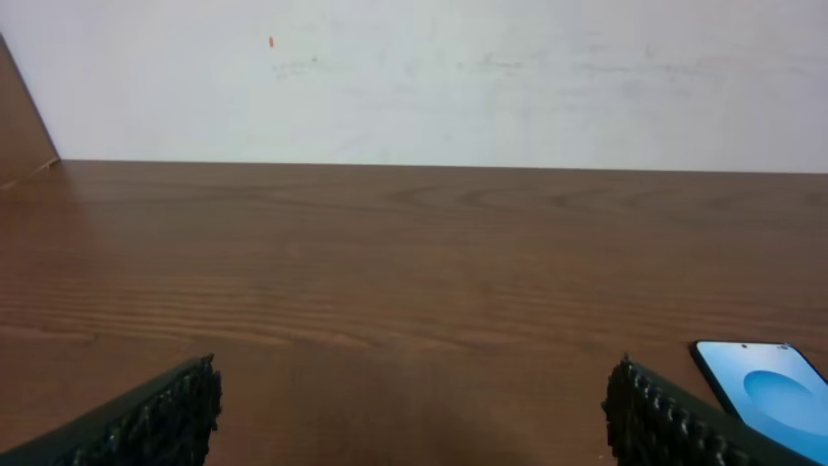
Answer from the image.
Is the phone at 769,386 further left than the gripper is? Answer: Nope.
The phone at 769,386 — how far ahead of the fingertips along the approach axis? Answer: About 14.0 cm.
